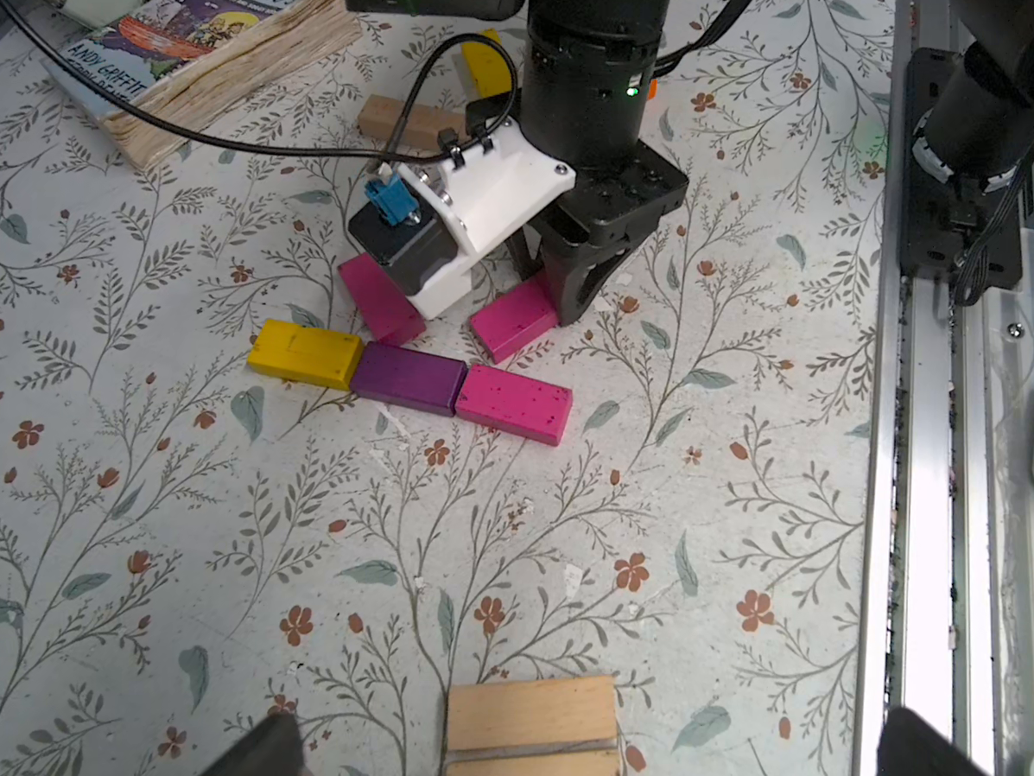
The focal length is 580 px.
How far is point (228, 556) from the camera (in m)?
0.30
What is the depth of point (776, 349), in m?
0.35
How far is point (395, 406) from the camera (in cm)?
33.4
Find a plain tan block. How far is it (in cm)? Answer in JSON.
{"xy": [564, 708], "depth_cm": 25.8}
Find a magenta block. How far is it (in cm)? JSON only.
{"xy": [507, 402], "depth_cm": 31.9}
